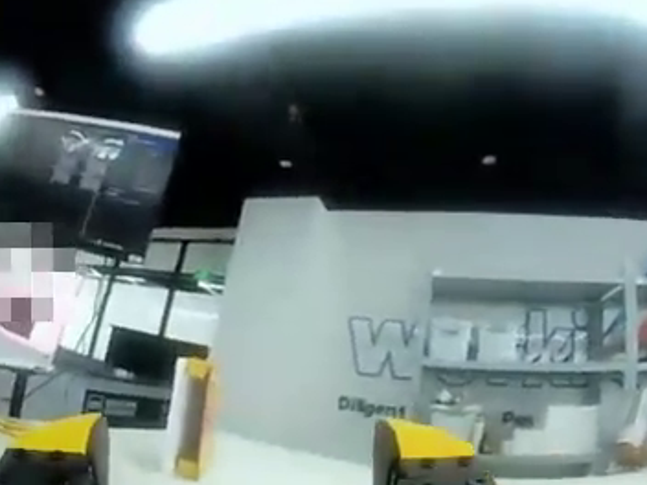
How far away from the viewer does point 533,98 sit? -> 8 feet
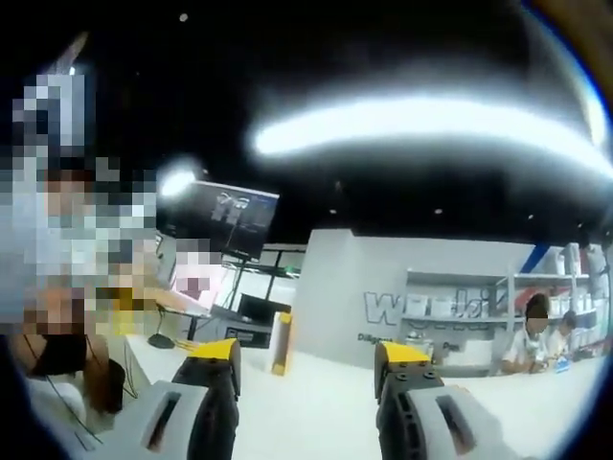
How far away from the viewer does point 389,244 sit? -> 10 feet
